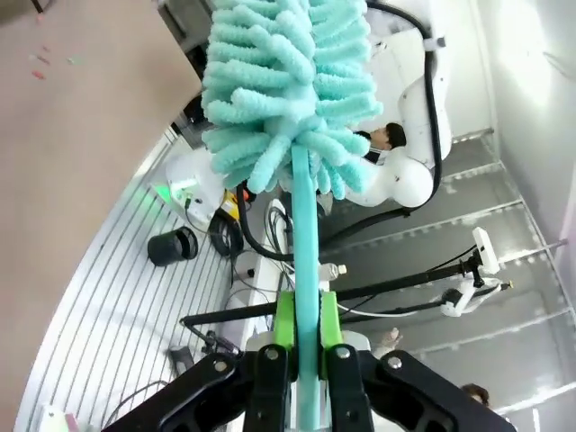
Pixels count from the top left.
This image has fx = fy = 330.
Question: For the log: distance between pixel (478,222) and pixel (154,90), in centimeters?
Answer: Roughly 281.4 centimeters.

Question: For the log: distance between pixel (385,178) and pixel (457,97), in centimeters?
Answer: Roughly 302.6 centimeters.

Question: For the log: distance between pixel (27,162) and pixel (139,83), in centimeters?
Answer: Roughly 34.9 centimeters.

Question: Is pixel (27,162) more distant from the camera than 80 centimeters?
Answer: no

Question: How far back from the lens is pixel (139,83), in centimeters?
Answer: I'd say 63.1 centimeters.

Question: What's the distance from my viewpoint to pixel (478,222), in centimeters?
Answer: Approximately 260.5 centimeters.

